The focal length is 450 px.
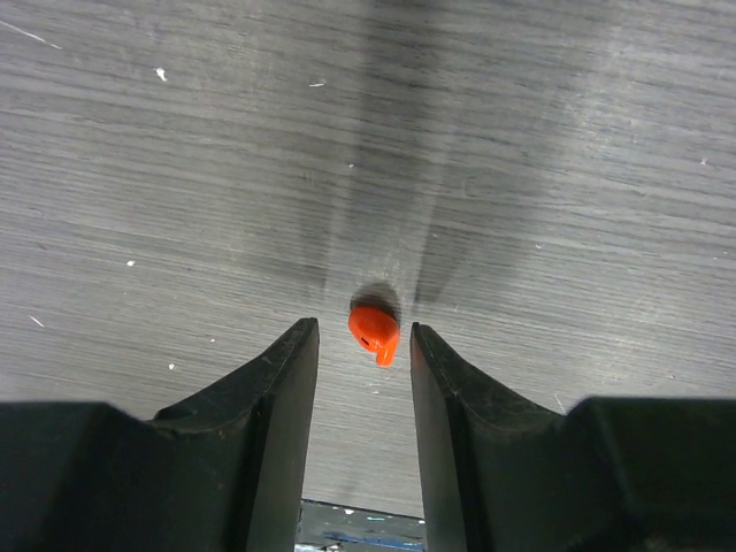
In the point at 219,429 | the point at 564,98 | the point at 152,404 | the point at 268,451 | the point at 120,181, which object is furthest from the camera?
the point at 152,404

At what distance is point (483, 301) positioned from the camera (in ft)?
0.49

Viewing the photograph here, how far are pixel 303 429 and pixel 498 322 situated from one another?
0.08 m

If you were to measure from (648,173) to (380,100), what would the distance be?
0.221 ft

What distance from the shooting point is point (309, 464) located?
10.44 inches

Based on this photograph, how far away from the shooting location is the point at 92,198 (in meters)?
0.13

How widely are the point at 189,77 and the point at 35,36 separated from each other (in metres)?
0.04

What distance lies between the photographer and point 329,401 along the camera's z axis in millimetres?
208

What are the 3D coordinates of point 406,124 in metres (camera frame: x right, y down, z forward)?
(0.009, -0.036, 0.107)

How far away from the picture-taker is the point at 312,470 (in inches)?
10.73

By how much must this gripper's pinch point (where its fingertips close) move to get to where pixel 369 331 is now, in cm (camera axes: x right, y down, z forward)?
(0.3, 0.1, 0.2)

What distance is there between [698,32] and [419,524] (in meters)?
0.33

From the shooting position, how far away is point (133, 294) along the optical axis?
0.17 meters

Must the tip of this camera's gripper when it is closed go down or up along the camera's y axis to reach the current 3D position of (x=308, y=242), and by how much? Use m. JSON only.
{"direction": "up", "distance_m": 0.028}

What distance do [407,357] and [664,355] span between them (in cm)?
9.1

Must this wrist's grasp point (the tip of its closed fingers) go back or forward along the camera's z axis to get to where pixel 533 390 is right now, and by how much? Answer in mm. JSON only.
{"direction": "forward", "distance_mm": 34}

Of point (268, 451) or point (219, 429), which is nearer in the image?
point (219, 429)

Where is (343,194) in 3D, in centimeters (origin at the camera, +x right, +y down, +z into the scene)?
(-0.7, -2.3, 12.4)

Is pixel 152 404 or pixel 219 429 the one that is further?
pixel 152 404

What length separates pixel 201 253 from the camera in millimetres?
146

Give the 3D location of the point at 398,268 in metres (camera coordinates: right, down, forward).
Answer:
(0.009, -0.003, 0.142)

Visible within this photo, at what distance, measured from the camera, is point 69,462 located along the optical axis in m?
0.03

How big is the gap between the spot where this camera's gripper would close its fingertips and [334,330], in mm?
22

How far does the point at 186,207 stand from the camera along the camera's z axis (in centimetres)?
13.3

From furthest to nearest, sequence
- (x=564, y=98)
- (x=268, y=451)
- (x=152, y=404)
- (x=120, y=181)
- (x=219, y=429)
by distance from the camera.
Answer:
(x=152, y=404) → (x=120, y=181) → (x=564, y=98) → (x=268, y=451) → (x=219, y=429)

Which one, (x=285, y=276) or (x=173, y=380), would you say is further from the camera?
(x=173, y=380)
